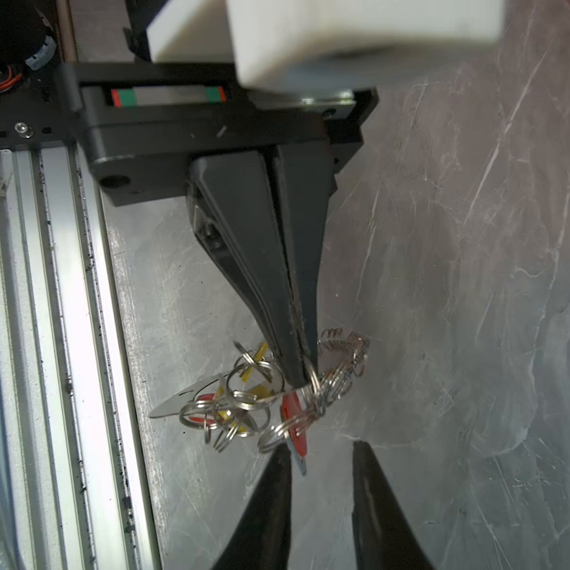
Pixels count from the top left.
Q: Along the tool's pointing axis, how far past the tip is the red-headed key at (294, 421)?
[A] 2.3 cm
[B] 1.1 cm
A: [A] 2.3 cm
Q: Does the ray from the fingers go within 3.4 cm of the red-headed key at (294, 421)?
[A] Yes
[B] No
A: [A] Yes
